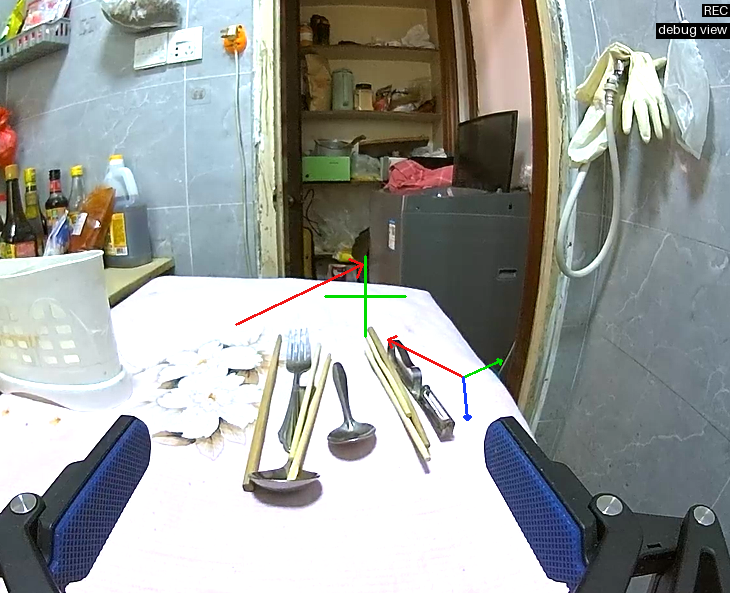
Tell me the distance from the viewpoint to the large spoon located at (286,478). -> About 22.5 centimeters.
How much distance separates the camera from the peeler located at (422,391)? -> Around 30.3 centimeters.
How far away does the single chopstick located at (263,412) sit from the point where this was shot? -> Close to 30.1 centimeters.
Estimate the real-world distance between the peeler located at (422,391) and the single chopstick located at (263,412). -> Around 12.7 centimeters, point to point.
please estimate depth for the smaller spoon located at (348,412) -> 30.5 centimeters.
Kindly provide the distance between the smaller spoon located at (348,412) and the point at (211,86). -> Somewhere around 78.7 centimeters.
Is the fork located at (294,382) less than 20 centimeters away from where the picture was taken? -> No.
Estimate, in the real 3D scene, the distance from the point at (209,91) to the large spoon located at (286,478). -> ~83.3 centimeters
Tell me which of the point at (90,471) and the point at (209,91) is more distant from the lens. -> The point at (209,91), it's more distant.
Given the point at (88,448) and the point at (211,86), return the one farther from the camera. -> The point at (211,86) is more distant.
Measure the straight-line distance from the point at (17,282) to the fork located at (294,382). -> The distance is about 26.4 centimeters.
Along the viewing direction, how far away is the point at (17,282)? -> I'd estimate 23.1 centimeters.
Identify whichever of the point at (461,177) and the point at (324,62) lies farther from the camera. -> Looks like the point at (324,62).
